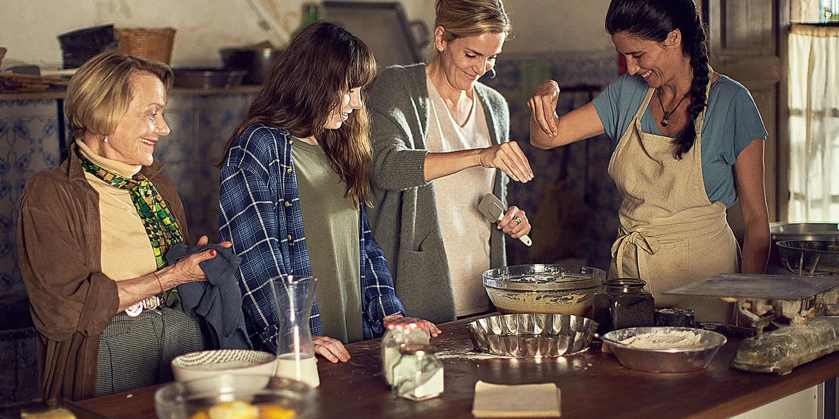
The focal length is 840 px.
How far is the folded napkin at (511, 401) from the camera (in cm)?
175.1
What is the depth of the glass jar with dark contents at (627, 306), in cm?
218.0
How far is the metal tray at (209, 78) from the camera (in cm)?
453.9
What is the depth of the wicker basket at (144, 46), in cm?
423.4
